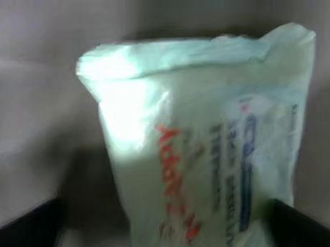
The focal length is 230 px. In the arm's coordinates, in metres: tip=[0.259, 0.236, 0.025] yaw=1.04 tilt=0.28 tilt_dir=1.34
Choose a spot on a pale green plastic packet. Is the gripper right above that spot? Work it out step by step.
Pale green plastic packet: at (203, 143)
Where the gripper would land: (159, 211)
Error right in the image ≈ 0.010 m
Error up in the image ≈ 0.036 m
Image right, in the arm's axes = (cos(yaw), sin(yaw)) = (cos(1.04), sin(1.04)) = (0.506, 0.862)
Image up, in the arm's axes = (-sin(yaw), cos(yaw)) = (-0.862, 0.506)
Move = error right · image right + error up · image up = 0.010 · (0.506, 0.862) + 0.036 · (-0.862, 0.506) = (-0.026, 0.027) m
Goal = tip + move = (0.259, 0.236) + (-0.026, 0.027) = (0.233, 0.263) m
Length of the move = √((-0.026)² + 0.027²) = 0.037 m
Lined up (within 0.02 m)? 0.037 ≥ 0.02, so no
